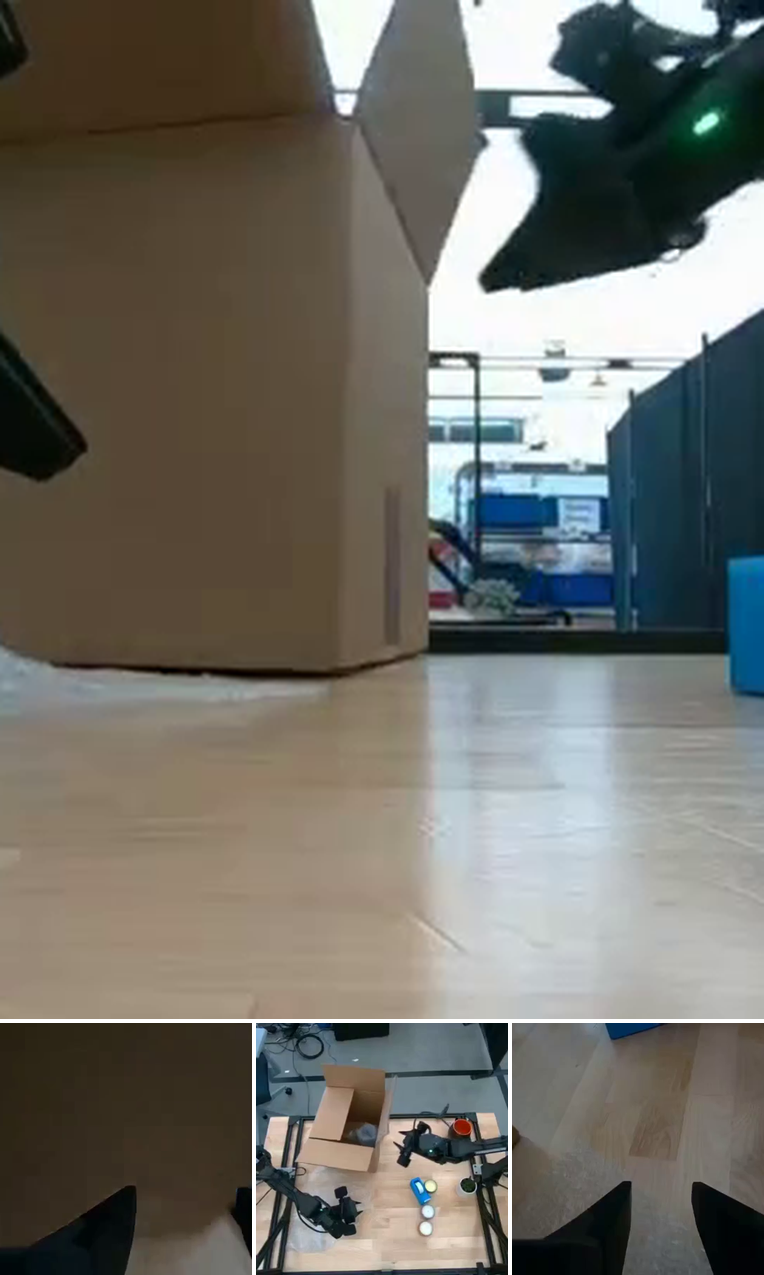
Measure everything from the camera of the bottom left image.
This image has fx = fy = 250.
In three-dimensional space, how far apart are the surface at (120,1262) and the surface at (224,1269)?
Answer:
About 308 mm.
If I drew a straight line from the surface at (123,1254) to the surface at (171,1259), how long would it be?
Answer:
About 269 mm.
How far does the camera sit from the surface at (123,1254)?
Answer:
About 85 mm.
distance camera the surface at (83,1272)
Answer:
About 55 mm.
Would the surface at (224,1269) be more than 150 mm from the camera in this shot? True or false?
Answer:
True.
